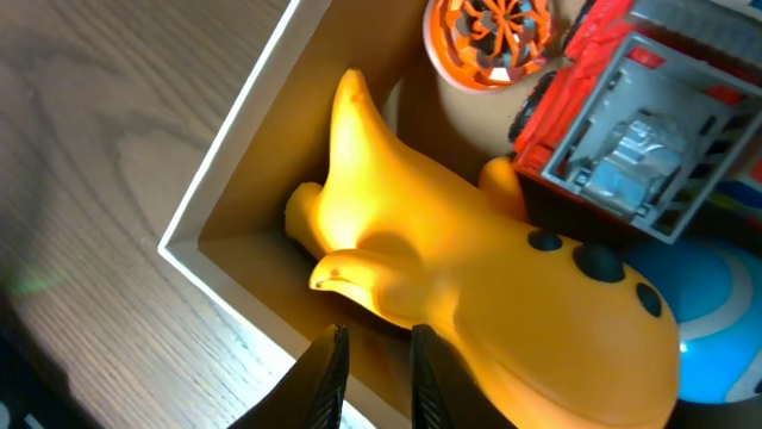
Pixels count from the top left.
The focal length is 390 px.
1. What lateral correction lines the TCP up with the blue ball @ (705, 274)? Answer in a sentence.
The lateral move that lines the hand up with the blue ball @ (705, 274) is 10.5 centimeters right.
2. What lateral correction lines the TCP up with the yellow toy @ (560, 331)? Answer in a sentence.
The lateral move that lines the hand up with the yellow toy @ (560, 331) is 4.8 centimeters right.
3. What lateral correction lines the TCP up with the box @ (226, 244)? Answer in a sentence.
The lateral move that lines the hand up with the box @ (226, 244) is 5.2 centimeters left.
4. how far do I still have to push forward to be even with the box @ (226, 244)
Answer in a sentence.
Along the tool axis, the box @ (226, 244) sits beyond the tool tip by 4.3 centimeters.
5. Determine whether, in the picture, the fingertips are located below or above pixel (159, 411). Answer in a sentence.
In the picture, the fingertips are above pixel (159, 411).
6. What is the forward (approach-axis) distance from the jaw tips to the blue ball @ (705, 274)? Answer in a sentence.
Projected onto the approach axis, the distance from the fingertips to the blue ball @ (705, 274) comes to 3.2 centimeters.
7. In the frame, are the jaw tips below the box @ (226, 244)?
Yes.
